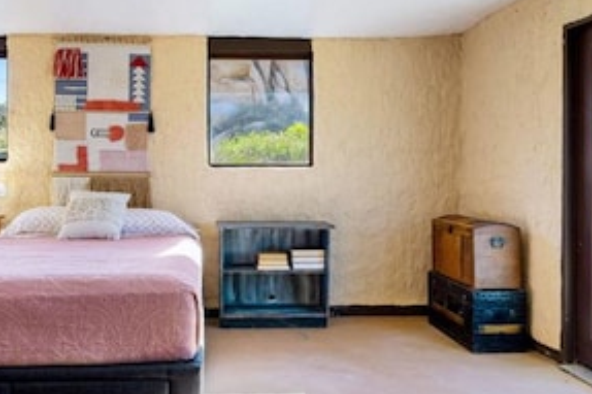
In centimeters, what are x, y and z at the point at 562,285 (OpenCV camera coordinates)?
(165, 55, 390)

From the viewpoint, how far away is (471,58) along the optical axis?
16.7ft

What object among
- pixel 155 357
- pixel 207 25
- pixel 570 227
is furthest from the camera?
pixel 207 25

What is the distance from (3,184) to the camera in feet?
15.6

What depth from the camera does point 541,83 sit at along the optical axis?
4.07 metres

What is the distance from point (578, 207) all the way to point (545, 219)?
0.27 m

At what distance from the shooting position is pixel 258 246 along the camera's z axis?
16.7 feet

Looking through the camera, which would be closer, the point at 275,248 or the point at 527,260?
the point at 527,260

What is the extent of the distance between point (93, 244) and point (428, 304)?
2.86 metres

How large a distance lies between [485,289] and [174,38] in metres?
3.16

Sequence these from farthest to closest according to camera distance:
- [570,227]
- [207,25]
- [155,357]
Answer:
[207,25], [570,227], [155,357]

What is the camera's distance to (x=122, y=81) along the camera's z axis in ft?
16.2

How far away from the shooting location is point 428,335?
182 inches

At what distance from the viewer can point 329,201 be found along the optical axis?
5217 mm

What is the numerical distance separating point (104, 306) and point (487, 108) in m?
3.46

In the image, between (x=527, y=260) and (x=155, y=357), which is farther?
(x=527, y=260)

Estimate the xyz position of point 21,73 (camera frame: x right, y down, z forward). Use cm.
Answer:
(-232, -105, 485)

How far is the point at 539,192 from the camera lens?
13.5 ft

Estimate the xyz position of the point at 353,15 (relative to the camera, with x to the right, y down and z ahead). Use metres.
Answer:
(0.42, -1.36, 4.48)

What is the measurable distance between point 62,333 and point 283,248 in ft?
9.02

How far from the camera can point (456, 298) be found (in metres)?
4.46

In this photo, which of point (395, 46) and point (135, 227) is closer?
point (135, 227)

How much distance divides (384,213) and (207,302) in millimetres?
1709
